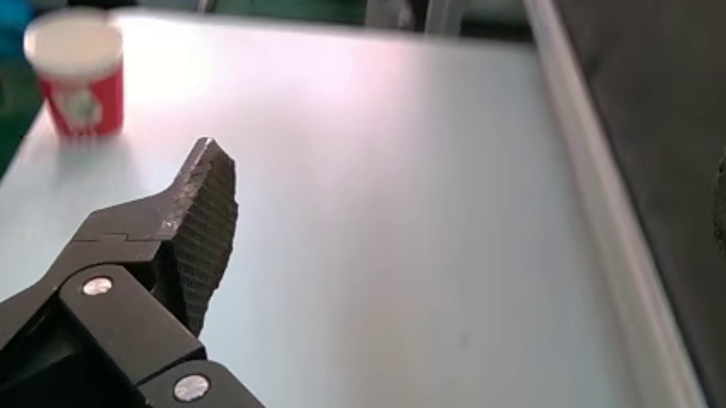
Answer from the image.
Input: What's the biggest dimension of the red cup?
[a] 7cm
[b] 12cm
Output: b
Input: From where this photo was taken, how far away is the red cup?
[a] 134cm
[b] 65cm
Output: b
